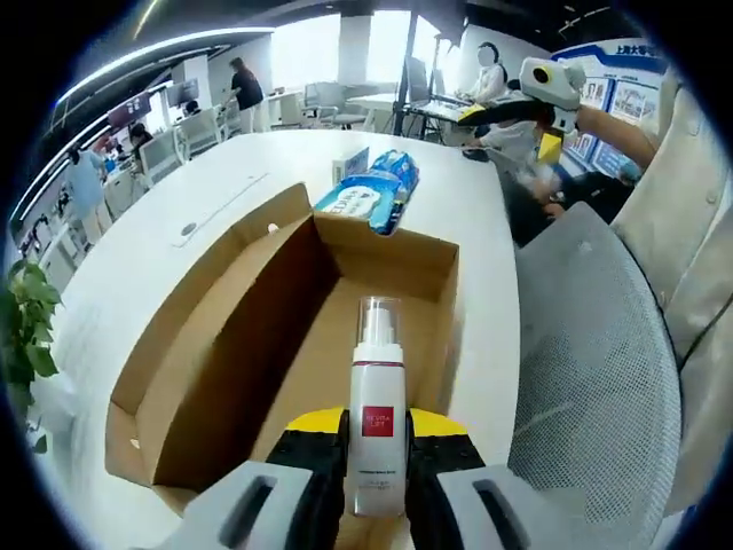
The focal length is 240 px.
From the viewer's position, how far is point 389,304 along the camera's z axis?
0.451 feet

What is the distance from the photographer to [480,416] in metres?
0.203

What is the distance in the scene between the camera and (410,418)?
0.101 meters

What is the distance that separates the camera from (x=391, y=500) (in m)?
0.079

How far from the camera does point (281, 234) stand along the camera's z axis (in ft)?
0.765

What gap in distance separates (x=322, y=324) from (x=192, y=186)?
0.639 m

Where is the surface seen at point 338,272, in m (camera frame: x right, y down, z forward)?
(-0.047, -0.031, 0.287)

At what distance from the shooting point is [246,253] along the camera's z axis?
26.8 cm

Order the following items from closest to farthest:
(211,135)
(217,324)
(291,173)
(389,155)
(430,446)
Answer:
(430,446) < (217,324) < (389,155) < (291,173) < (211,135)

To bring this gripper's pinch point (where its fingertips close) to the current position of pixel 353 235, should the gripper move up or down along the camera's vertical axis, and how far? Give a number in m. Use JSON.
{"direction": "up", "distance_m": 0.113}

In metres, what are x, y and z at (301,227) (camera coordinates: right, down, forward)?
(-0.074, -0.069, 0.222)

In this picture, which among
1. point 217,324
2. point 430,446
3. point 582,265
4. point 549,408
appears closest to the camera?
point 430,446

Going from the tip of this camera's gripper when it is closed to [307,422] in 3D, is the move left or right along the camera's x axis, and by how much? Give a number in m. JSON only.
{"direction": "left", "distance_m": 0.027}

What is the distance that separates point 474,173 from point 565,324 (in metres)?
0.495

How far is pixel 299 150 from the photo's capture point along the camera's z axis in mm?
601

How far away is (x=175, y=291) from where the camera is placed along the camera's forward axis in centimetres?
22.0

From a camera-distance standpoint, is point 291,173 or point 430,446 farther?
point 291,173

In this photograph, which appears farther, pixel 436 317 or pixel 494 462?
pixel 436 317

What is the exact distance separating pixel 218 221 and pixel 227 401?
36.8 centimetres

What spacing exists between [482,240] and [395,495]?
380mm

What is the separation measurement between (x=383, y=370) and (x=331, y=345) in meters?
0.138

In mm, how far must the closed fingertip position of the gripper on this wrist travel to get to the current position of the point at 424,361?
120

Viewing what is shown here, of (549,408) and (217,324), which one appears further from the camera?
(549,408)

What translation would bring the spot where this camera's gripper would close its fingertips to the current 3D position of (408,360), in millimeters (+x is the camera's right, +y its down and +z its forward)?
(33, 12, 111)

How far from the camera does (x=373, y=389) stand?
0.107 metres

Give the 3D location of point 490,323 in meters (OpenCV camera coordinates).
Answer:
(0.137, 0.031, 0.269)

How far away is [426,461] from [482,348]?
210mm
